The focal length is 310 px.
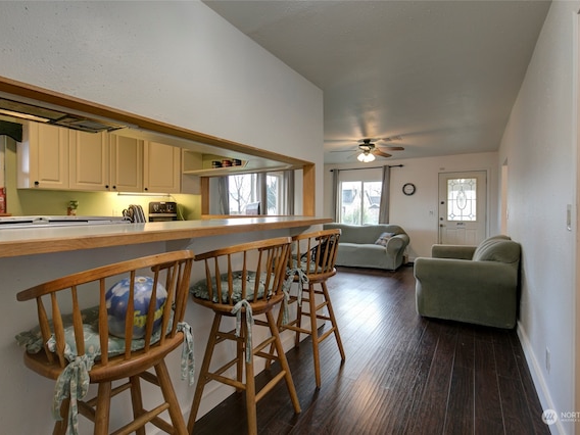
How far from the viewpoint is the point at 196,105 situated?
179 centimetres

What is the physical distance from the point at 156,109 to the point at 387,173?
6.13 meters

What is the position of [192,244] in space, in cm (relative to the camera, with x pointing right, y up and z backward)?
(-54, -15, -170)

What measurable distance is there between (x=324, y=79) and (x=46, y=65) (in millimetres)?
2126

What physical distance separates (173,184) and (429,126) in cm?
349

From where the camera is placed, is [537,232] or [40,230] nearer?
[40,230]

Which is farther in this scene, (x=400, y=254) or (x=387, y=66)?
(x=400, y=254)

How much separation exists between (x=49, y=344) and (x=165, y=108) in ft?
3.87

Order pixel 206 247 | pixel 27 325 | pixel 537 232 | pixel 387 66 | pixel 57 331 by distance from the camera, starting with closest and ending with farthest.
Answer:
pixel 57 331 → pixel 27 325 → pixel 206 247 → pixel 537 232 → pixel 387 66

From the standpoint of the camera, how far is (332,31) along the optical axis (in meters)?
2.02

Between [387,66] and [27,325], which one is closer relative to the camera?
[27,325]

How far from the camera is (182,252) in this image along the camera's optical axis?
1013 mm

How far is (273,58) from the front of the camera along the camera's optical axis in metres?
2.38

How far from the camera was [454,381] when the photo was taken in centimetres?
209

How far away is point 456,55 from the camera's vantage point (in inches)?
92.6

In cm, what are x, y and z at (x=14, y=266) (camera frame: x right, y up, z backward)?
(-94, -17, -106)

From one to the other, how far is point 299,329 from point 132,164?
260 centimetres

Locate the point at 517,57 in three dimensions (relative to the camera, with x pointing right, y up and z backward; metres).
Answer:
(1.75, 1.23, -2.38)

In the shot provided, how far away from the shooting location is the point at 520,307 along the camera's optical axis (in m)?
2.85

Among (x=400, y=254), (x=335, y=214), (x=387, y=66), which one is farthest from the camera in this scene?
(x=335, y=214)

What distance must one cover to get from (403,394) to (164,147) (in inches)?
135

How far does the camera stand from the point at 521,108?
9.54 feet

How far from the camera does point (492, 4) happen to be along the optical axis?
1771mm
